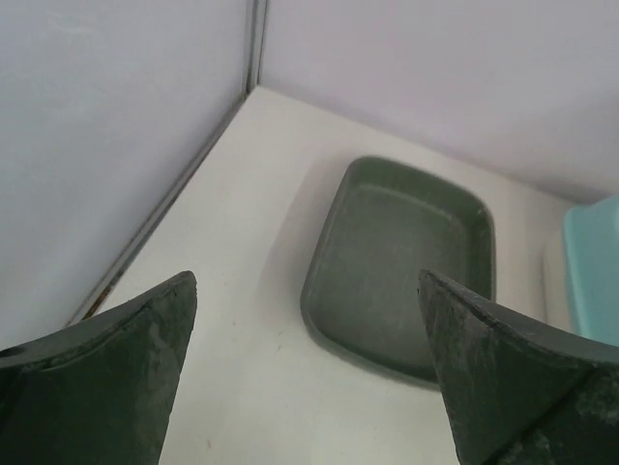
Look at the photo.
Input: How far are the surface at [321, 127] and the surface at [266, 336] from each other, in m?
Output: Around 0.441 m.
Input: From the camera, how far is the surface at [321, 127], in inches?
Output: That's 29.6 in.
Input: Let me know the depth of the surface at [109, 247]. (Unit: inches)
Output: It's 20.0 in away.
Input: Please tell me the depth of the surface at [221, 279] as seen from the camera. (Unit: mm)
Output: Around 520 mm.
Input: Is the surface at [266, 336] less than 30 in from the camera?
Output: yes
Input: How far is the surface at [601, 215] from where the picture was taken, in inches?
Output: About 21.8 in.
